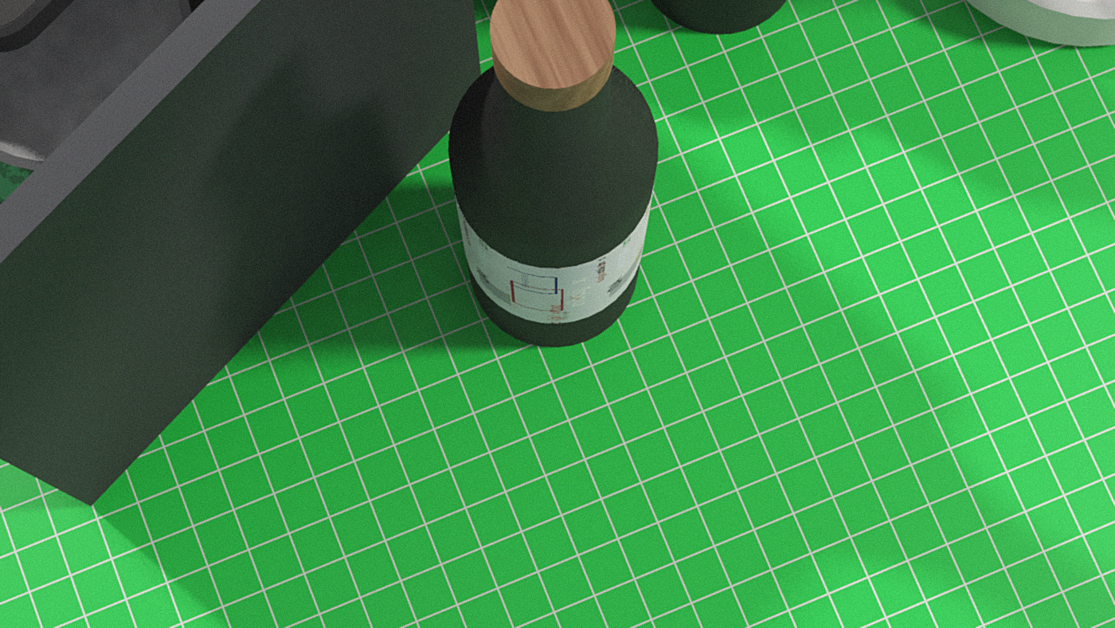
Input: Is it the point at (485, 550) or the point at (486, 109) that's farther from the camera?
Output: The point at (485, 550), I'd say.
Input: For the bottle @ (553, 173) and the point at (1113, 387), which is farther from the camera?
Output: Farther: the point at (1113, 387)
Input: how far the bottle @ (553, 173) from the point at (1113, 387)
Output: The distance is about 26.1 centimetres.
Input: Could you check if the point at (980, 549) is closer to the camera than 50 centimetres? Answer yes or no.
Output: No
